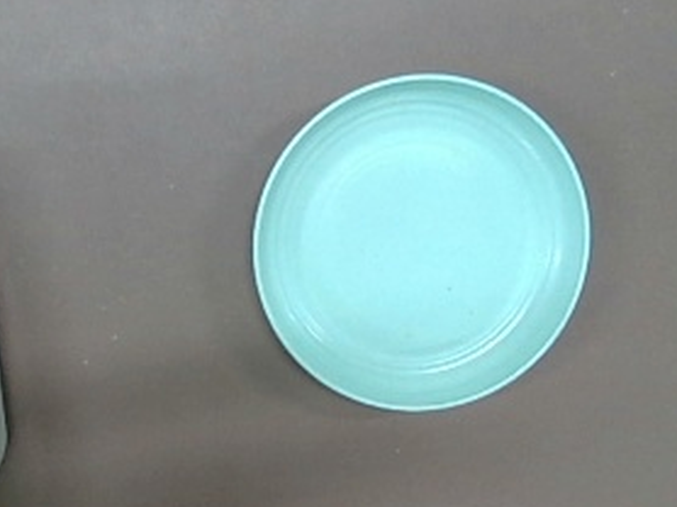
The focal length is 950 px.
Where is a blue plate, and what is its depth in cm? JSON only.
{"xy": [424, 210], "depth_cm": 56.9}
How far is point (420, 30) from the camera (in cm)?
55.3
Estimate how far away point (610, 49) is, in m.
0.56
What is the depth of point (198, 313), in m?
0.58
